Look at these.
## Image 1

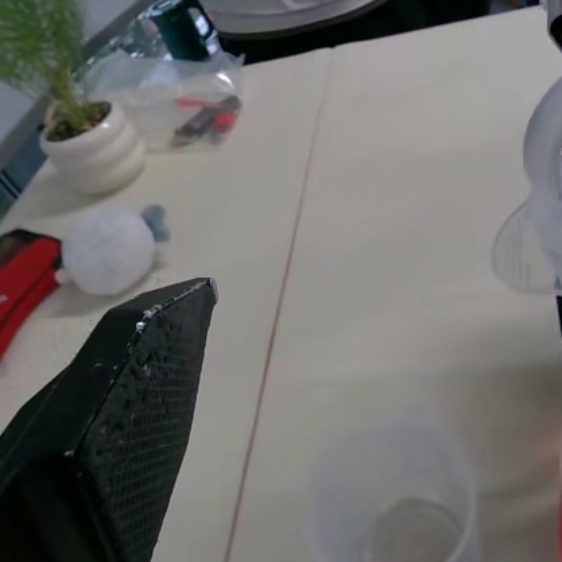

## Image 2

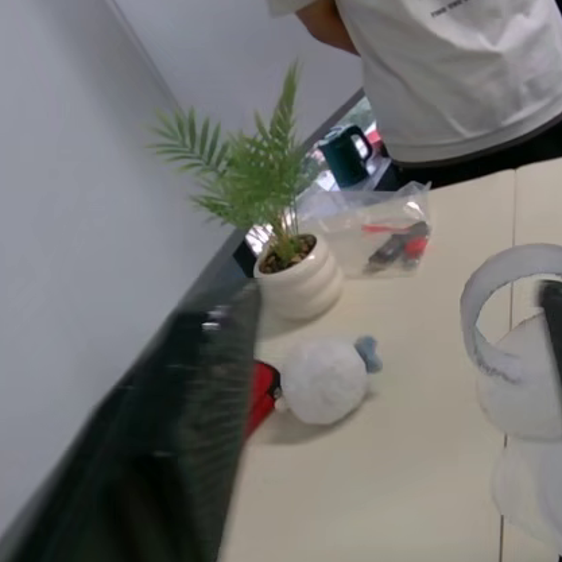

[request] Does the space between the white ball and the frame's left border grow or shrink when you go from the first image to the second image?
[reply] grow
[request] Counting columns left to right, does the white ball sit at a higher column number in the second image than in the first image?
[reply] yes
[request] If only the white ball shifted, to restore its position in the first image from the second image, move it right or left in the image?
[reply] left
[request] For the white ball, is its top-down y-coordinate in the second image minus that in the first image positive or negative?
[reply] positive
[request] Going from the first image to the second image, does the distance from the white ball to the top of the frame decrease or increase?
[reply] increase
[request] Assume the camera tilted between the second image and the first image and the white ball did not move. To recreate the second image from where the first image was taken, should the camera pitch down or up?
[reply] up
